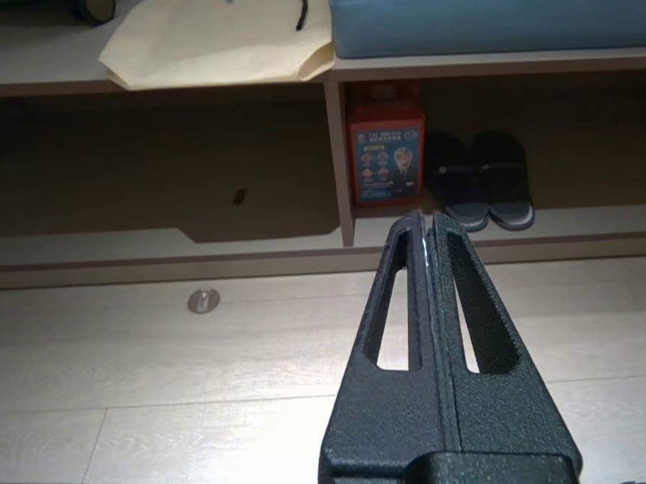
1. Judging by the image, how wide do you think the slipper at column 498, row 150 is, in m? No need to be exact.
about 0.10m
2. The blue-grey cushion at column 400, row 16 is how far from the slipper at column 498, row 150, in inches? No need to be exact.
about 18in
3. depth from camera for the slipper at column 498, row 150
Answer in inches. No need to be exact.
about 39in
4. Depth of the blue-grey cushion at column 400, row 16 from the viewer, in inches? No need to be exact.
about 24in
